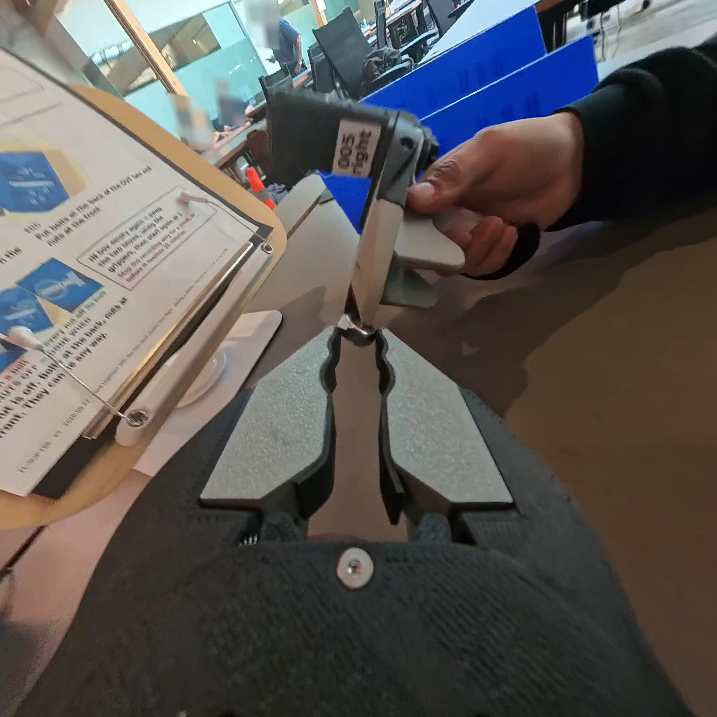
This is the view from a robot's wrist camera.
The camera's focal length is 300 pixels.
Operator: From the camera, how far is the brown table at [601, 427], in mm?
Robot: The camera is 165 millimetres from the brown table at [601, 427].
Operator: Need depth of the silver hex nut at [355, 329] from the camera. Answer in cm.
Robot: About 14.6 centimetres from the camera.
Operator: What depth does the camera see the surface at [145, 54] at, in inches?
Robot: The surface at [145, 54] sits about 168.6 inches away.
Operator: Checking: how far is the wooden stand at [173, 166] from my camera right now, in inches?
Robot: 11.8 inches.
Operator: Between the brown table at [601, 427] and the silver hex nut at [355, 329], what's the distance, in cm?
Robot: Somewhere around 14.6 centimetres.
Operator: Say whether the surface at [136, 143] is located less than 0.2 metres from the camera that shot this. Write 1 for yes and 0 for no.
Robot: 0
